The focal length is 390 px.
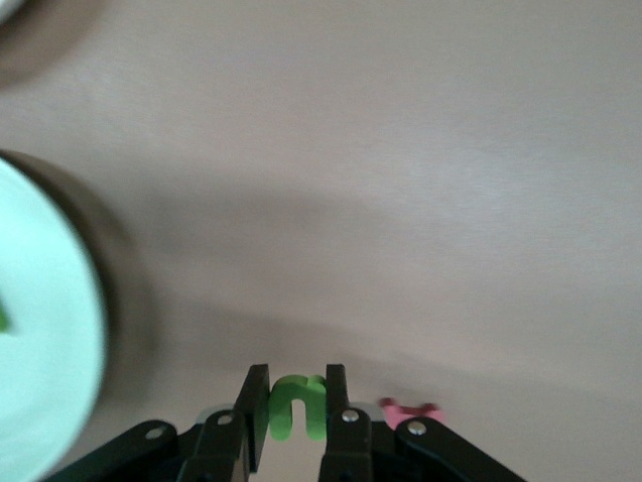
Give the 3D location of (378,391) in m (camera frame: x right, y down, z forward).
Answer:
(0.032, 0.083, 0.213)

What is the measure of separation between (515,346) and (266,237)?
14.5 cm

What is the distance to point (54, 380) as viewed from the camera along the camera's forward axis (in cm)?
20.6

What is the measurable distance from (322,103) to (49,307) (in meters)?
0.179

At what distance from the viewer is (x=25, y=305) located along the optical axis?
209 mm

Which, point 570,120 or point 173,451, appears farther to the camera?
point 570,120

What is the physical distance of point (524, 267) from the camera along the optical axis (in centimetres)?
20.3

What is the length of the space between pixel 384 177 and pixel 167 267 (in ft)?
0.409

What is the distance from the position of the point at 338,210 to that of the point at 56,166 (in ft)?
0.497

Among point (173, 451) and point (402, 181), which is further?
point (402, 181)

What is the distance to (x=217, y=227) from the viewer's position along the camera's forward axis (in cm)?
20.7

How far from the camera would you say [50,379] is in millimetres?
207

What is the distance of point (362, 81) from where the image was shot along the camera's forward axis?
0.196 m

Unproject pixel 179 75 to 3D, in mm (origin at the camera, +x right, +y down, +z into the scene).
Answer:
(-72, -85, 199)

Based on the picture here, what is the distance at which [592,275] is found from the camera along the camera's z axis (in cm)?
20.2

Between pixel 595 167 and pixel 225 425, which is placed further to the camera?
pixel 595 167

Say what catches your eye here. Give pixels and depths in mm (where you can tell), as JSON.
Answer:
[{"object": "pink letter", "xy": [409, 410]}, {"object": "green letter", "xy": [290, 388], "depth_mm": 150}]

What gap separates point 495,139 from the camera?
196 mm
